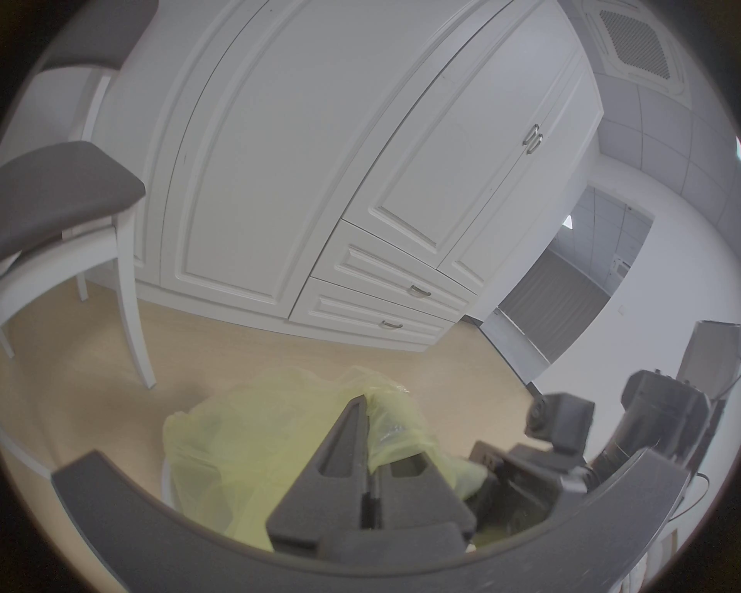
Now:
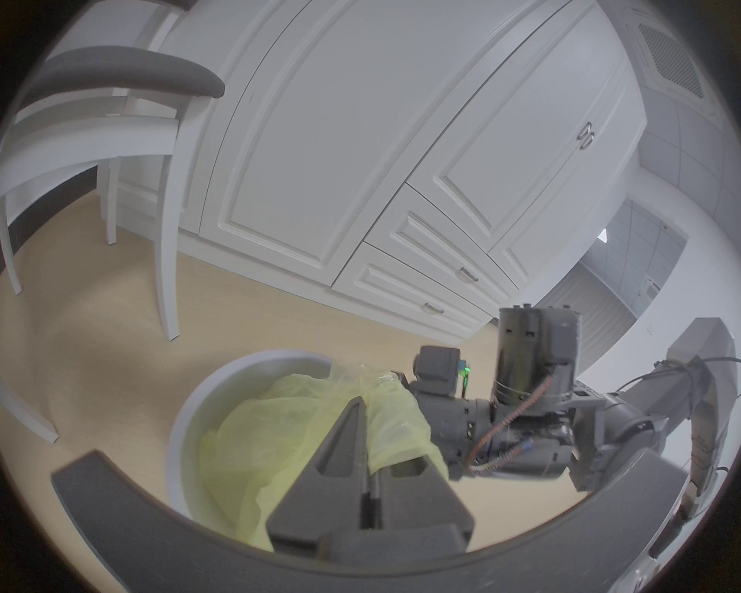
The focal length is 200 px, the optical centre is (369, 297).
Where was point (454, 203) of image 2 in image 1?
[393, 229]
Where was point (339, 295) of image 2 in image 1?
[297, 325]
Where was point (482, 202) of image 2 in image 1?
[423, 224]
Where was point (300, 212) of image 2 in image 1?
[247, 258]
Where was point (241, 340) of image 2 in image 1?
[210, 381]
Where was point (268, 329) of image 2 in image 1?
[233, 366]
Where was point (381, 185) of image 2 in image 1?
[318, 225]
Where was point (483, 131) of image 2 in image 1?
[415, 155]
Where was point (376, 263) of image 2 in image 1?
[326, 293]
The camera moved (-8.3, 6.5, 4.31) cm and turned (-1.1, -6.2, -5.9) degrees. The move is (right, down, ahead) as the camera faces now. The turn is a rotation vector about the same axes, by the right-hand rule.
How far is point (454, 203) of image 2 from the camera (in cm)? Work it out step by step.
Same point in image 1: (393, 229)
Lens distortion: too large to triangulate
Depth by eye ≈ 48.5 cm
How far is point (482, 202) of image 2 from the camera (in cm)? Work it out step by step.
Same point in image 1: (423, 224)
Lens distortion: too large to triangulate
Depth by eye ≈ 49.6 cm
